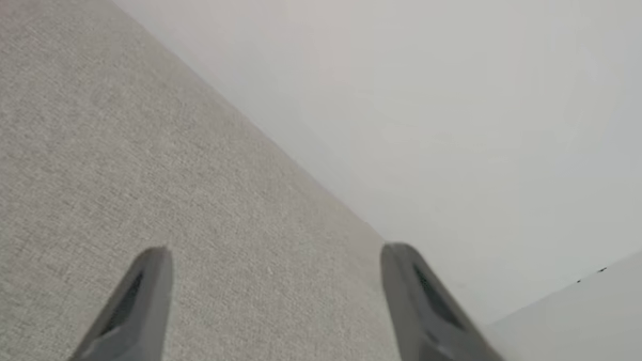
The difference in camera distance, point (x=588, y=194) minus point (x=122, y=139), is 17.0 in.
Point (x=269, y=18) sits 21.6 in from the camera.
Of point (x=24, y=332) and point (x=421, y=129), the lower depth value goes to point (x=24, y=332).
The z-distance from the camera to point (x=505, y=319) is 34.2 in.
